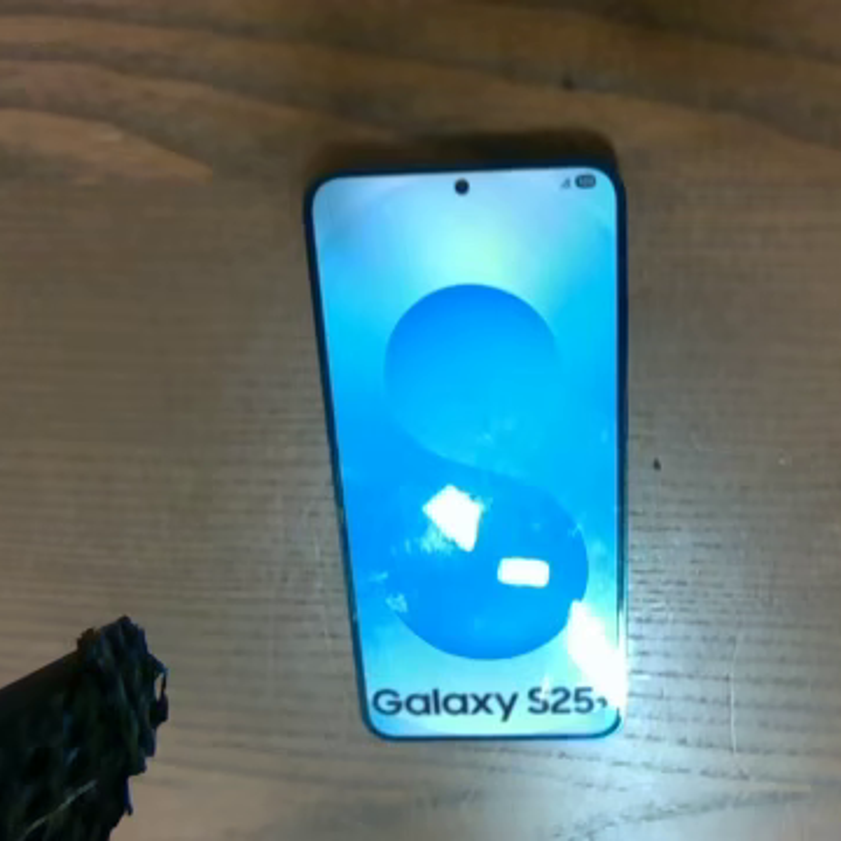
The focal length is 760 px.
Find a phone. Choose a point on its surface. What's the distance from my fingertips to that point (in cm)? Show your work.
Where the fingertips would meet: at (510, 690), depth ≈ 9.5 cm
Phone: at (468, 258), depth ≈ 17.9 cm
Forward = object depth - fingertip depth = 17.9 - 9.5 = 8.4 cm
Right of the fingertips ≈ -1.1 cm
Down from the fingertips ≈ -7.2 cm
Distance = √(forward² + right² + down²) = √(8.4² + (-1.1)² + (-7.2)²) = 11.1 cm
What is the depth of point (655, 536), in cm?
20.9
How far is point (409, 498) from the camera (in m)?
0.197
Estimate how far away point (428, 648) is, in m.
0.211
